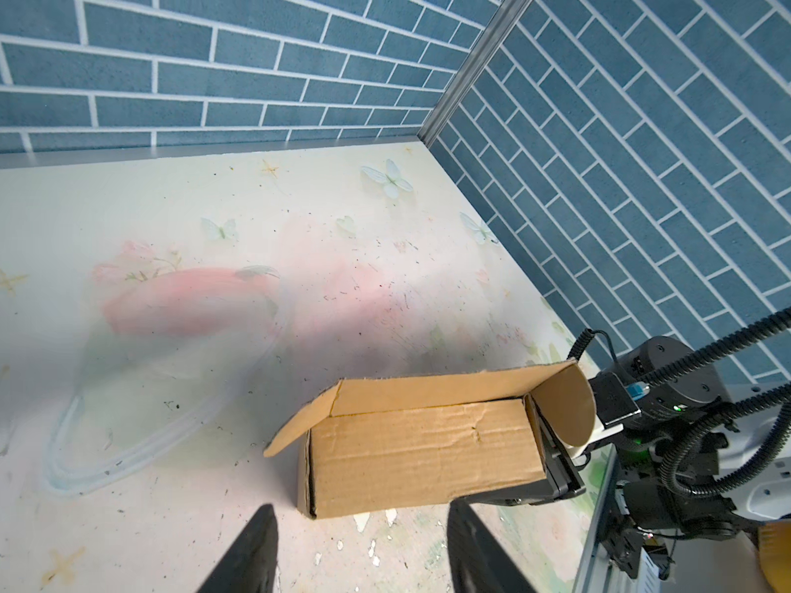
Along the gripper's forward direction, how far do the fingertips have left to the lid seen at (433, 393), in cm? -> 12.6 centimetres
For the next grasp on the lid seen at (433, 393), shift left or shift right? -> Right
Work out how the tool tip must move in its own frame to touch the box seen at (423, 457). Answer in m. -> 0.048 metres right / 0.102 metres down / 0.114 metres forward
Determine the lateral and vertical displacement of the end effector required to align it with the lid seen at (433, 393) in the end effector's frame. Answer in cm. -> 5.3 centimetres right / 5.8 centimetres down
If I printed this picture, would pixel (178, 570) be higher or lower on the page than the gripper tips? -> Lower
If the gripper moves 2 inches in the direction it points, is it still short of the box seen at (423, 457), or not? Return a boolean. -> True
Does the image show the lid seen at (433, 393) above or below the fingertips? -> Above
